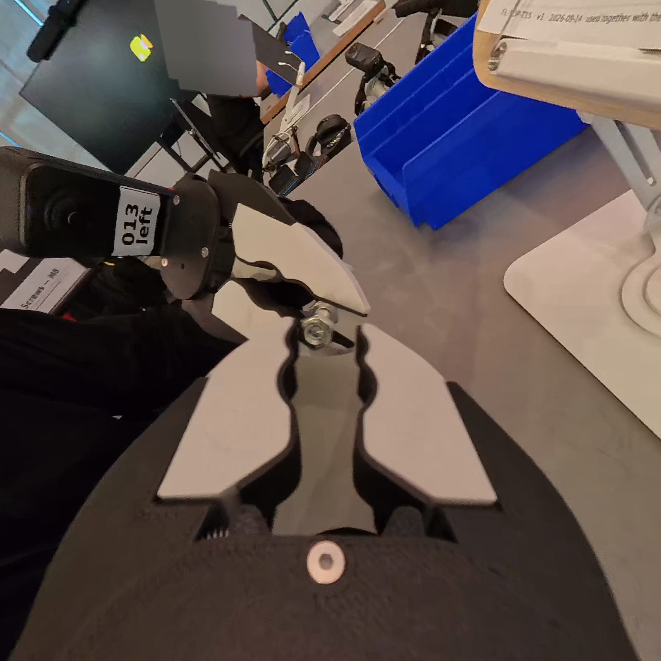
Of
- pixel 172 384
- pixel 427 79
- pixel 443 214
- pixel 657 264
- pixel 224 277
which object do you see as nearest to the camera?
pixel 224 277

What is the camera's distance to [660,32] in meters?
0.124

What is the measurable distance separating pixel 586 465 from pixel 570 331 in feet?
0.327

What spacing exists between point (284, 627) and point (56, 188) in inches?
7.23

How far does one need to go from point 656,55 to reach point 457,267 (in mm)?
226

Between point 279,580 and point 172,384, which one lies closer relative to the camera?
point 279,580

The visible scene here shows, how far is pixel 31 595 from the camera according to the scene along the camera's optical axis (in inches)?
8.75

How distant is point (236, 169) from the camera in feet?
7.307

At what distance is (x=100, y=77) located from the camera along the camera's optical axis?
2.997 meters

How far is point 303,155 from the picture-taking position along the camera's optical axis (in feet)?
2.782

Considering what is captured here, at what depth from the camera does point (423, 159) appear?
0.325 m

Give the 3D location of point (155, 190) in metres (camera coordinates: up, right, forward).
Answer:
(0.084, -0.106, 0.191)

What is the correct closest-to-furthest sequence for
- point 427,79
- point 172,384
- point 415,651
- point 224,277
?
1. point 415,651
2. point 224,277
3. point 172,384
4. point 427,79

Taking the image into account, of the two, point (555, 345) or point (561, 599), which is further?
point (555, 345)

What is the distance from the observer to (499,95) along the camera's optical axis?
0.981 feet

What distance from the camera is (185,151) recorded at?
4.351 m

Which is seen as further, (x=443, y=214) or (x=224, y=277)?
(x=443, y=214)

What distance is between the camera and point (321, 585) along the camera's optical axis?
0.046 metres

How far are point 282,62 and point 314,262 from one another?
1.549 m

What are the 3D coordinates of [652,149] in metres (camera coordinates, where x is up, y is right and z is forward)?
(0.118, 0.210, 0.213)

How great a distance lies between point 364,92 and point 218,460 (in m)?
0.984

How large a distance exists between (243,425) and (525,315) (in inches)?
11.01

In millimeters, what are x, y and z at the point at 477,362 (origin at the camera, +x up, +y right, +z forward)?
(-29, 130, 277)
